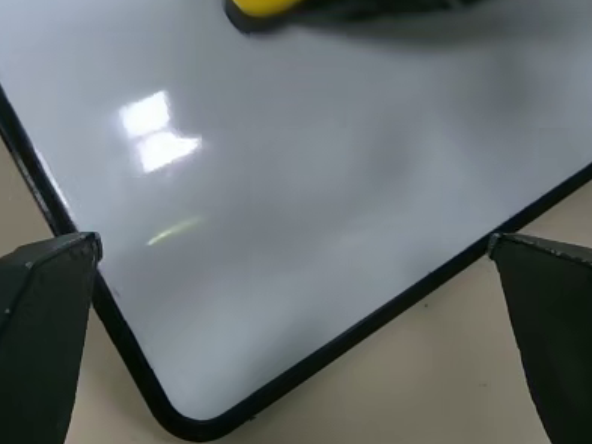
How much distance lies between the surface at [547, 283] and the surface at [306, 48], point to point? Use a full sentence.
A string stretched from the surface at [547, 283] to the surface at [306, 48] would measure 9.4 cm.

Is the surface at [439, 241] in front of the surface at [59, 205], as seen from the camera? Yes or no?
No

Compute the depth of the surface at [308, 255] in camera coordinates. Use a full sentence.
From the lens, the surface at [308, 255] is about 15.3 cm away.

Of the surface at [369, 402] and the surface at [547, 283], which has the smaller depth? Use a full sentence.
The nearer to the camera, of the surface at [369, 402] and the surface at [547, 283], is the surface at [547, 283].

